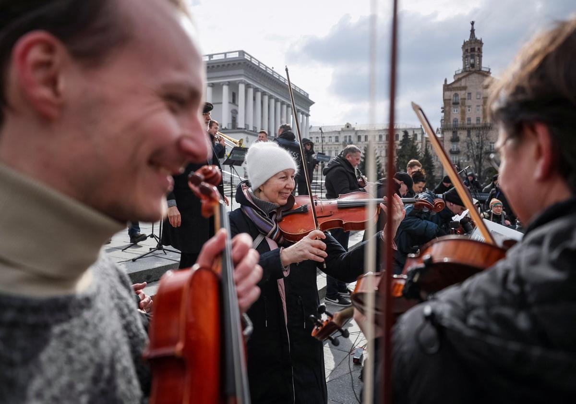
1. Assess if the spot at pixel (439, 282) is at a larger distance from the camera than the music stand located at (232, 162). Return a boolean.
false
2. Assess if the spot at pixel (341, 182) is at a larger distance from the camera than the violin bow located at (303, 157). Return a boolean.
true
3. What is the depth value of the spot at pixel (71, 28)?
82.6 centimeters
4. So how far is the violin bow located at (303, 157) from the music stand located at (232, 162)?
351.5 centimeters
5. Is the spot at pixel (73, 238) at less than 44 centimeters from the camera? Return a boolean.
false
